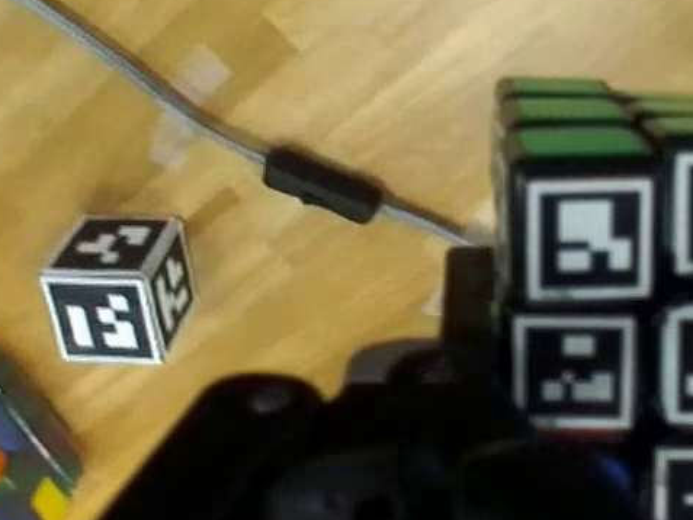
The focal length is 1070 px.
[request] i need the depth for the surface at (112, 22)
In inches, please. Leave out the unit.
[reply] 20.9
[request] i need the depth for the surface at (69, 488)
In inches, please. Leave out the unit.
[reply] 26.6
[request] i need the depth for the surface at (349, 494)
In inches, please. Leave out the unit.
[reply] 4.7
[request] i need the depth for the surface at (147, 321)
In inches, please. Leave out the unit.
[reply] 21.1
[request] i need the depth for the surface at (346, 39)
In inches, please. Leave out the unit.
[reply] 20.1
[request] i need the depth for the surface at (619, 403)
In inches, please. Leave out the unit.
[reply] 5.0
